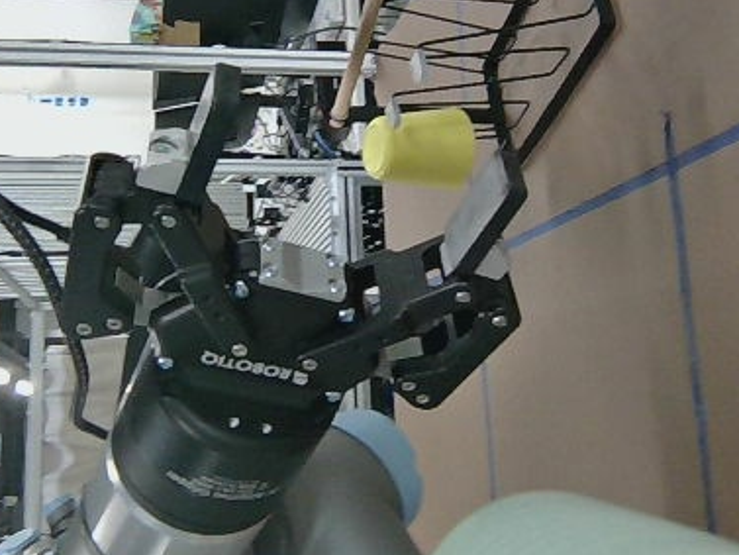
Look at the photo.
Query: How far do you reckon the point at (208,342) is from the point at (210,495)? (Unit: m)
Result: 0.070
Query: How far does the point at (210,495) lie from the point of view of this shot? (Unit: m)
Result: 0.378
Query: What's the straight distance from the point at (359,265) over to the point at (510,16)? (Unit: m)
Result: 0.554
